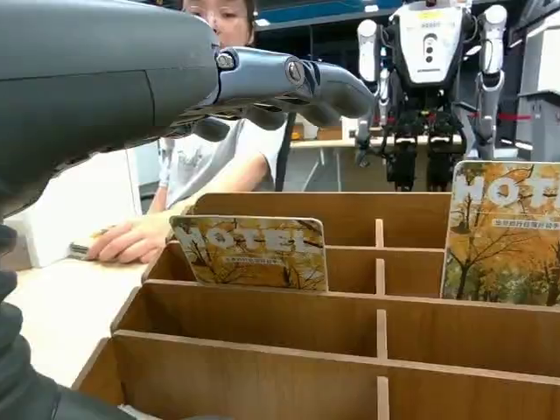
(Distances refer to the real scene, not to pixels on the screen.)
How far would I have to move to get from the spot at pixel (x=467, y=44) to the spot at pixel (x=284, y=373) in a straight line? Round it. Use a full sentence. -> The spot at pixel (x=467, y=44) and the spot at pixel (x=284, y=373) sit about 2.49m from each other.
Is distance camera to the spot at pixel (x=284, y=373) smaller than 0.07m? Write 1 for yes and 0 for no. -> 0
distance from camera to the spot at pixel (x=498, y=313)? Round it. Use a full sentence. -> Along the camera's viewing axis, the spot at pixel (x=498, y=313) is 0.12m out.
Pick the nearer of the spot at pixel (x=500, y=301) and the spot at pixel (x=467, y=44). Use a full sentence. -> Between the spot at pixel (x=500, y=301) and the spot at pixel (x=467, y=44), the one that comes first in depth is the spot at pixel (x=500, y=301).
